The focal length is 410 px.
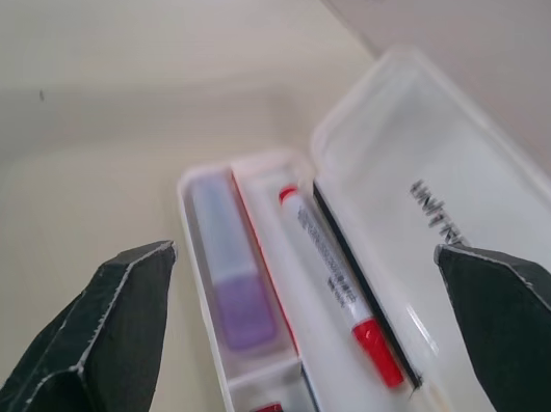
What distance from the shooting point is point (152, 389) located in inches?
3.26

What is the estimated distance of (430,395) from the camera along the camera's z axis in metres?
0.182

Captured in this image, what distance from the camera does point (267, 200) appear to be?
0.858 ft

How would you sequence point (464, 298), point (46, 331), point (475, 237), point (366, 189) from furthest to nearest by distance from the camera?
point (366, 189) → point (475, 237) → point (464, 298) → point (46, 331)

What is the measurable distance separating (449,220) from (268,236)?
0.101m

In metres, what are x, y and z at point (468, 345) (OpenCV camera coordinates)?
(0.043, 0.031, 0.090)

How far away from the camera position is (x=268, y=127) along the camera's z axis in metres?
0.303

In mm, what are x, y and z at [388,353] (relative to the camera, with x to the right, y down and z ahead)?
(54, 70, 192)

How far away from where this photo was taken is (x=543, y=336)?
66mm

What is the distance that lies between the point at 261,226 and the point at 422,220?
0.094 m

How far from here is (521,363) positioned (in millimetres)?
72

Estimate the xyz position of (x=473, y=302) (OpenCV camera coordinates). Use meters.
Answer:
(0.043, 0.021, 0.087)

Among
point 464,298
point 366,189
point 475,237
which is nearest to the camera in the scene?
point 464,298

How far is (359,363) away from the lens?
198mm

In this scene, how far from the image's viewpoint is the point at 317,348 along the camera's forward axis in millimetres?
204

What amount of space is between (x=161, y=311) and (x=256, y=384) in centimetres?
11.8

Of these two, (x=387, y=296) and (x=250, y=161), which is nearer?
(x=387, y=296)

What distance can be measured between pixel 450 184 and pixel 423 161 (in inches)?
0.79

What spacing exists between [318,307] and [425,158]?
0.316 feet

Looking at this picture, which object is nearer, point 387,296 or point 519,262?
point 519,262

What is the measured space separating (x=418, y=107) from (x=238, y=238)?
0.121 meters

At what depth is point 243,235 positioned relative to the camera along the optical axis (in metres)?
0.232

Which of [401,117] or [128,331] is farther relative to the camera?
[401,117]
